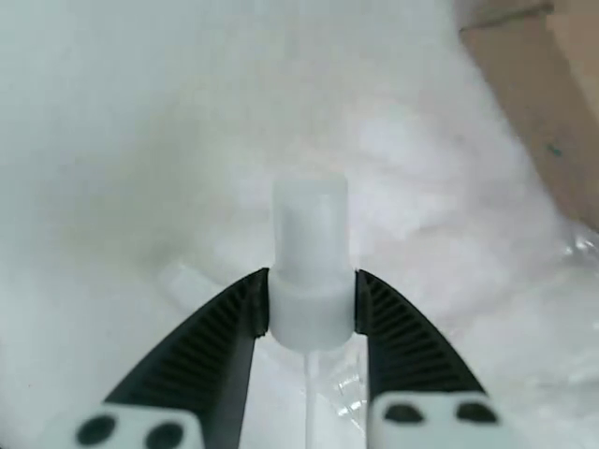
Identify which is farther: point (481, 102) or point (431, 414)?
point (481, 102)

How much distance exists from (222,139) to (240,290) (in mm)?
59

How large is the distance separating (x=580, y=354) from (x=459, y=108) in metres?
0.12

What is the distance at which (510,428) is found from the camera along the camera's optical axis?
2.85 inches

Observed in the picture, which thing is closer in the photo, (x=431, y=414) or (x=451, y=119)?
(x=431, y=414)

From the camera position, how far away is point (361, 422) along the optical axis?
0.643ft

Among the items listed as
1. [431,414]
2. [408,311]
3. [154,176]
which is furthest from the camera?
[154,176]

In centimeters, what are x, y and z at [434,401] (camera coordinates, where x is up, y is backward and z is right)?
(-3.3, -8.0, 2.4)

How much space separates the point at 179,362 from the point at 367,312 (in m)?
0.05

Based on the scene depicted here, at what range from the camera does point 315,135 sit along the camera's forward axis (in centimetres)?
15.1

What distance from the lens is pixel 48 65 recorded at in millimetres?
141

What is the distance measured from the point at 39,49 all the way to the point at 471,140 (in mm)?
151

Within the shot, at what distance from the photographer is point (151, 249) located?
166 mm

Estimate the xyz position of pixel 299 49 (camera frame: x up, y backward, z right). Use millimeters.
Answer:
(58, -141, -2)

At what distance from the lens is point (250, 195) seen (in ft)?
0.52

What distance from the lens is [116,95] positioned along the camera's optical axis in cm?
14.5

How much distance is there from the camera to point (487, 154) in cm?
15.4
